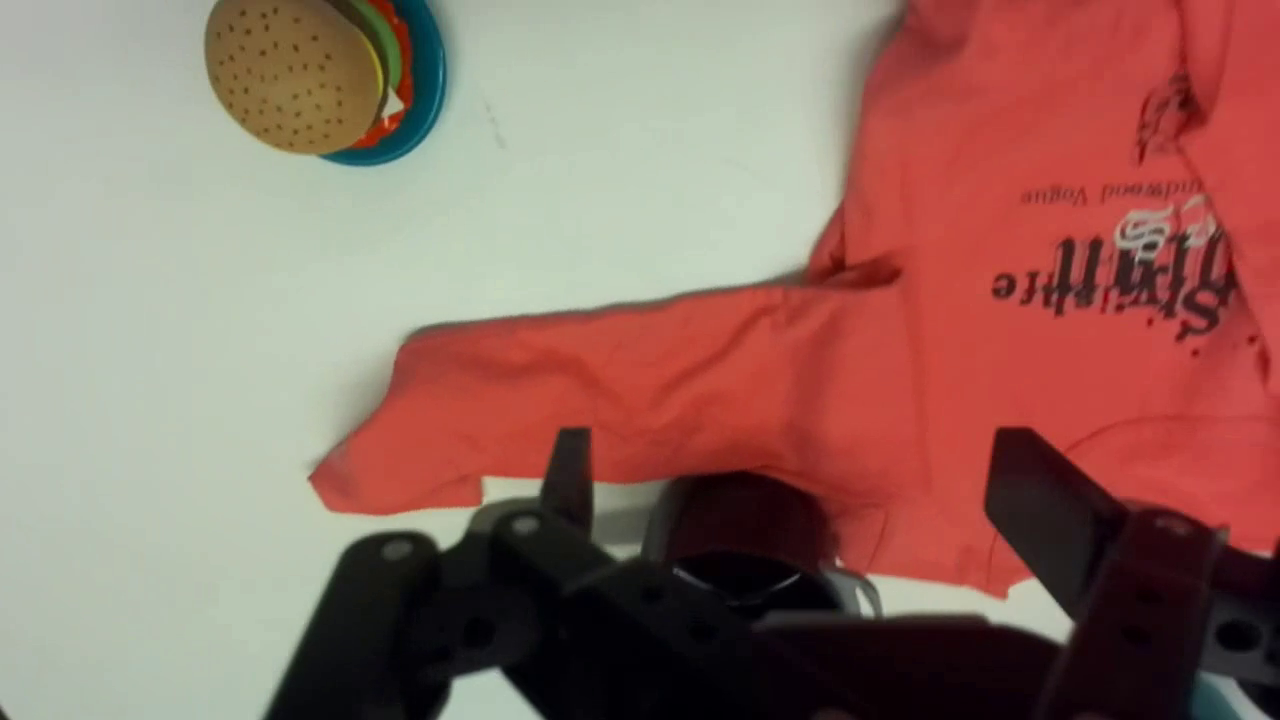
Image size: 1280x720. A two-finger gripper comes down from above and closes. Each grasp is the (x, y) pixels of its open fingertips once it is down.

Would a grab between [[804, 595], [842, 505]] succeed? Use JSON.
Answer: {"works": true}

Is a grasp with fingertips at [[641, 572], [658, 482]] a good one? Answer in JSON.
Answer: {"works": false, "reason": "slips"}

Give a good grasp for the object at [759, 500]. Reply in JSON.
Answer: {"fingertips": [[773, 565], [828, 499]]}

